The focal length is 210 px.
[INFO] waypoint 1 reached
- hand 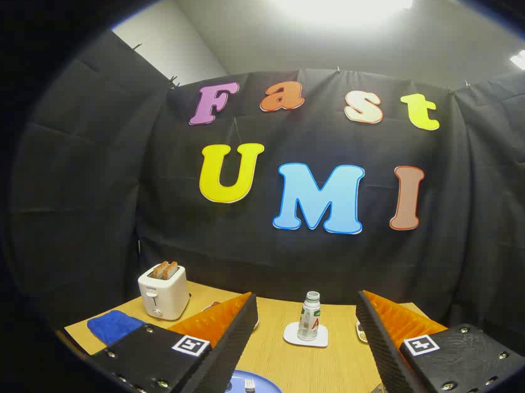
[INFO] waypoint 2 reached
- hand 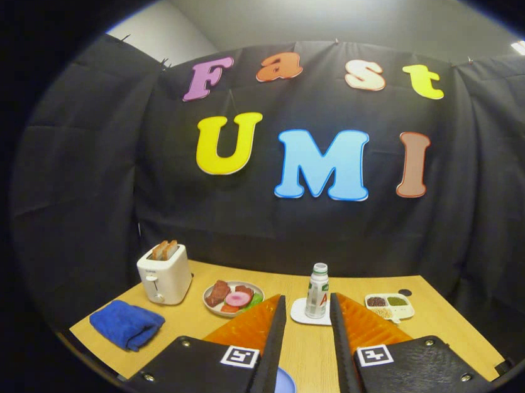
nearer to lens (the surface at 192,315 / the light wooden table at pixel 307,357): the light wooden table at pixel 307,357
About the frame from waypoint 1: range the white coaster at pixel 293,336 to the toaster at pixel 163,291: 42.2 cm
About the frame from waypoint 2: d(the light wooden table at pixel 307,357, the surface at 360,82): 105.5 cm
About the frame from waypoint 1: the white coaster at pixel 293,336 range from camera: 48.3 cm
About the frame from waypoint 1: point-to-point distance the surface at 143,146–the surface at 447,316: 184.5 cm
